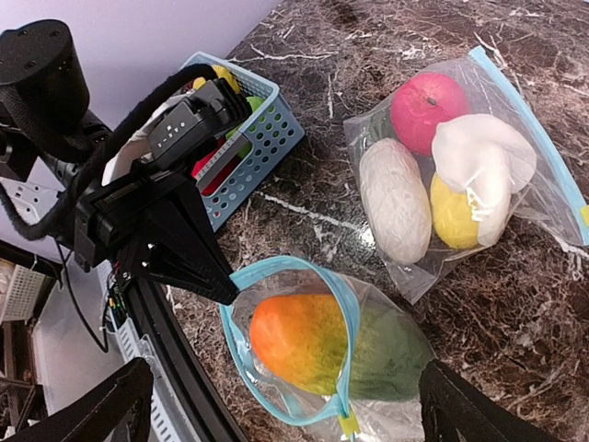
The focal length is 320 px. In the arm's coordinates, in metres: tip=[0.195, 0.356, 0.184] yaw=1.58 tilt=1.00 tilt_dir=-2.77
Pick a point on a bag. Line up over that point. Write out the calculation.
Bag: pixel (453, 157)
Where the gripper would land: (338, 376)
Gap right in the picture ≈ 0.076 m
Gap up in the picture ≈ 0.129 m
Picture right, in the arm's axes = (cos(yaw), sin(yaw)) = (cos(1.58), sin(1.58)) = (-0.009, 1.000)
Picture up, in the arm's axes = (-sin(yaw), cos(yaw)) = (-1.000, -0.009)
Move = gap right × picture right + gap up × picture up = 0.076 × (-0.009, 1.000) + 0.129 × (-1.000, -0.009) = (-0.130, 0.075) m
Goal = tip + move = (0.195, 0.356) + (-0.130, 0.075) = (0.065, 0.431) m
Length of the move = √((-0.130)² + 0.075²) = 0.150 m
Lined up before the move (within 0.02 m)? 0.150 ≥ 0.02, so no
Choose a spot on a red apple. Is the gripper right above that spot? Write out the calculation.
Red apple: pixel (430, 100)
Where the gripper would land: (338, 376)
Gap right in the picture ≈ 0.077 m
Gap up in the picture ≈ 0.198 m
Picture right, in the arm's axes = (cos(yaw), sin(yaw)) = (cos(1.58), sin(1.58)) = (-0.009, 1.000)
Picture up, in the arm's axes = (-sin(yaw), cos(yaw)) = (-1.000, -0.009)
Move = gap right × picture right + gap up × picture up = 0.077 × (-0.009, 1.000) + 0.198 × (-1.000, -0.009) = (-0.199, 0.075) m
Goal = tip + move = (0.195, 0.356) + (-0.199, 0.075) = (-0.004, 0.431) m
Length of the move = √((-0.199)² + 0.075²) = 0.213 m
Lined up (within 0.02 m)? 0.213 ≥ 0.02, so no
